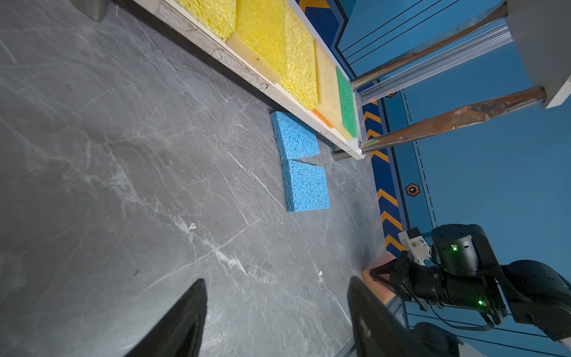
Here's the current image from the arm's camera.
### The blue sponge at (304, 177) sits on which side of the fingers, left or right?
Right, that's it.

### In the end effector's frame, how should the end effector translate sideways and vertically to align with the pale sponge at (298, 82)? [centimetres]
Aligning the claw with the pale sponge at (298, 82) in the end effector's frame takes 2.9 centimetres right and 7.3 centimetres up.

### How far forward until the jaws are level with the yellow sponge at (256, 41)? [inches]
Looks like 6.3 inches.

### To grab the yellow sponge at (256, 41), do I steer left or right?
That's left.

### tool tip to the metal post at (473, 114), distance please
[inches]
Distance is 17.2 inches.

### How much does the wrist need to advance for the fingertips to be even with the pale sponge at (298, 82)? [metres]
0.208 metres or so.

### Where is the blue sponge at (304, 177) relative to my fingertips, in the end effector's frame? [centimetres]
The gripper should go 4.8 centimetres right, 6.8 centimetres down and 24.0 centimetres forward.

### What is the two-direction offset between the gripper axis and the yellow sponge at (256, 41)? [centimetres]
You'd move 1.7 centimetres left and 10.9 centimetres up.

